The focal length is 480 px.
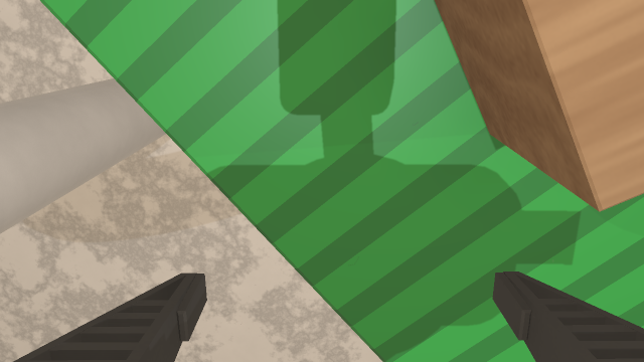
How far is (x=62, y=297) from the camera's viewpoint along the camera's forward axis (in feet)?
3.629

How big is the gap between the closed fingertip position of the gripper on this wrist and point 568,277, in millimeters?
105

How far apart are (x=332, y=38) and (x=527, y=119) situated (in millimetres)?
70

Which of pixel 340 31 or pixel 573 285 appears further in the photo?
pixel 573 285

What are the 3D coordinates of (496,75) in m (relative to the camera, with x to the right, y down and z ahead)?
(0.044, -0.026, 0.119)

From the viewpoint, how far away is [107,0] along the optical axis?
0.154 metres

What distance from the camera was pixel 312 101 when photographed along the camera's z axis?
0.161 metres

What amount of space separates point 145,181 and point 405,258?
0.928 metres

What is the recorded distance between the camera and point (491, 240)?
0.174 m

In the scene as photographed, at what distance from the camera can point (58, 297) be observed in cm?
110.7

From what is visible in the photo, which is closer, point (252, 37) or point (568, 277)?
point (252, 37)

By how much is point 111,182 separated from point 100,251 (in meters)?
0.171

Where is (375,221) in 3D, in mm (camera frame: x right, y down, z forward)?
(20, 15, 173)

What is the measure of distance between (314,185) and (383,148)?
28mm

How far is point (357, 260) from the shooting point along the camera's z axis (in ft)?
0.585

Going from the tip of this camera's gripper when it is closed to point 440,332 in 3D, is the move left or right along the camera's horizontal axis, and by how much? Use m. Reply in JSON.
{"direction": "right", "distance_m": 0.040}

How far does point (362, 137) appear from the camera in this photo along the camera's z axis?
16.4 centimetres

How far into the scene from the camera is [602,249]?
17.3 cm

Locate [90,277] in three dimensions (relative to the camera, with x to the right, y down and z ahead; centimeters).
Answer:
(-52.9, 21.9, 108.7)

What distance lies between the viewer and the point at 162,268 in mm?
1074

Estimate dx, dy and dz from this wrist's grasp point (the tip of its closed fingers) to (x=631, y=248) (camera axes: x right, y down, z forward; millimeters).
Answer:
(105, -1, 56)

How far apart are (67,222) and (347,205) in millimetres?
1047

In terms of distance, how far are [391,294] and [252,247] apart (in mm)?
892
